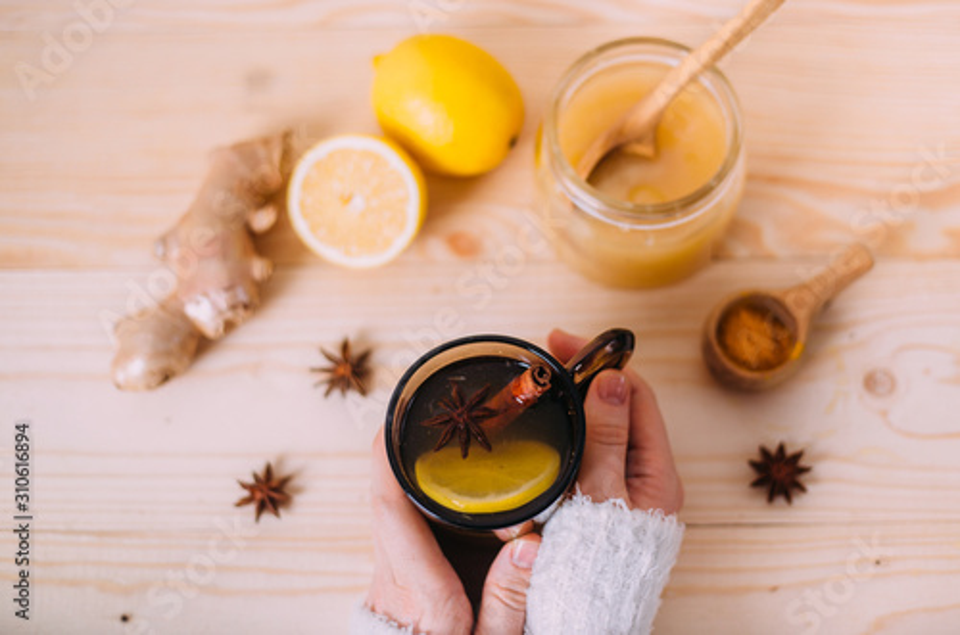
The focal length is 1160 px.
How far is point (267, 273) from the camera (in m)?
0.578
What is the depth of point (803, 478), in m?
0.569
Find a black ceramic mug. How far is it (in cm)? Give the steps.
Location: (559, 415)
Edges: (394, 470), (632, 348)
Span in the image = √((632 − 394)² + (470 − 348)²) = 267 px
Actual span ≈ 10.6 cm
Distance = focal length × actual span / span in the image = 1160 × 10.6 / 267 = 46.1 cm
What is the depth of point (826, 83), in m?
0.599
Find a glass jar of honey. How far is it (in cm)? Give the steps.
Location: (640, 188)
Edges: (634, 286), (644, 39)
Span in the image = √((644 − 634)² + (286 − 39)²) = 247 px
Actual span ≈ 11.6 cm
Distance = focal length × actual span / span in the image = 1160 × 11.6 / 247 = 54.5 cm
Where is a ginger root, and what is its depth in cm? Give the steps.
Location: (206, 265)
Edges: (141, 388), (277, 135)
Span in the image = √((277 − 141)² + (388 − 135)²) = 287 px
Actual span ≈ 14.1 cm
Distance = focal length × actual span / span in the image = 1160 × 14.1 / 287 = 57.0 cm
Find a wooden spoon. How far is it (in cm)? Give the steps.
Location: (784, 313)
Edges: (713, 373), (868, 250)
Span in the image = √((868 − 713)² + (373 − 250)²) = 198 px
Actual span ≈ 9.5 cm
Distance = focal length × actual span / span in the image = 1160 × 9.5 / 198 = 55.7 cm
